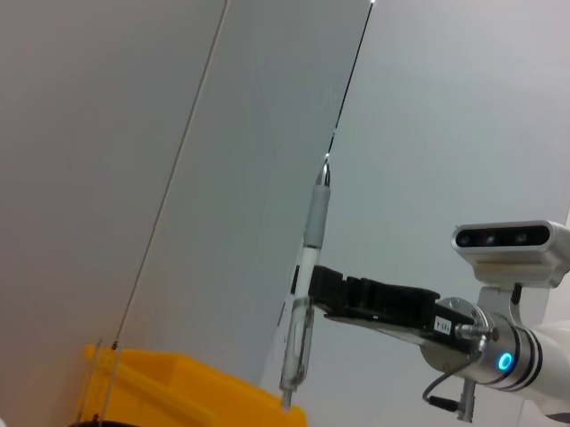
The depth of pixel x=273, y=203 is 86.1 centimeters.
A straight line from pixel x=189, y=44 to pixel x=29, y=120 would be 22.2 centimeters long.
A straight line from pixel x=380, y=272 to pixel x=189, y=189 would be 39.7 centimeters long.
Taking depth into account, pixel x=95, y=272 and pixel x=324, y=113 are 53.4 centimeters apart.
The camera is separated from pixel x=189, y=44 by 61.6 centimeters.
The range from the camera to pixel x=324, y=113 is 95.9 centimeters.
